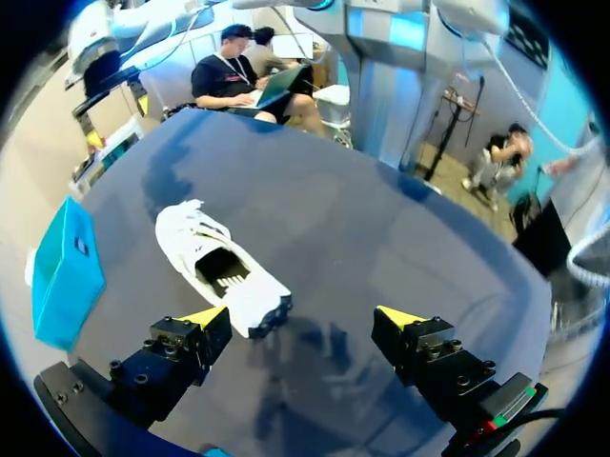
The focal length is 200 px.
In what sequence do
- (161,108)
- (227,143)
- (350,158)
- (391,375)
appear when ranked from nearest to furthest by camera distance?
1. (391,375)
2. (350,158)
3. (227,143)
4. (161,108)

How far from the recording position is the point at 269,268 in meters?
0.307

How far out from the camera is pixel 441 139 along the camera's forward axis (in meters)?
1.632

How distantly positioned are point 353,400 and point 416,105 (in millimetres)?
802

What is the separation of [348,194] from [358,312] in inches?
8.74

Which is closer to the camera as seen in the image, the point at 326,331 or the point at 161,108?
the point at 326,331

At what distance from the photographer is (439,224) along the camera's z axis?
13.32 inches

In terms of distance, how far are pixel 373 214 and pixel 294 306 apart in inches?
8.35

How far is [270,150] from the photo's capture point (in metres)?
0.468

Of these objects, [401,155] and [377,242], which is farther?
[401,155]

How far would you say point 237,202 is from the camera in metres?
0.382

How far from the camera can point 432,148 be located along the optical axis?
174.8 centimetres

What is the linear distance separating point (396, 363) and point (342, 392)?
206 mm

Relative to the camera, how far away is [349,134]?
1123mm

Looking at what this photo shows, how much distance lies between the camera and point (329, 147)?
1.533 feet

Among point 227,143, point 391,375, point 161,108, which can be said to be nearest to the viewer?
point 391,375

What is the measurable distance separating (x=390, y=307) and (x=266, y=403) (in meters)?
0.226

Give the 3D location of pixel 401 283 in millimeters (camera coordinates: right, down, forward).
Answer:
(155, 79, 284)

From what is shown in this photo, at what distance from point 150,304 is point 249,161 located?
380mm

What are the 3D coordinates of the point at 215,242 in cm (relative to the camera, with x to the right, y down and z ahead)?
(-10.4, 1.1, 22.5)

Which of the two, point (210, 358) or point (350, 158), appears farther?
point (350, 158)

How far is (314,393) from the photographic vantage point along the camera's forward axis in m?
0.205

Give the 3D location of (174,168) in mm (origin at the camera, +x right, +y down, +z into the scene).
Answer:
(-365, -185, 469)
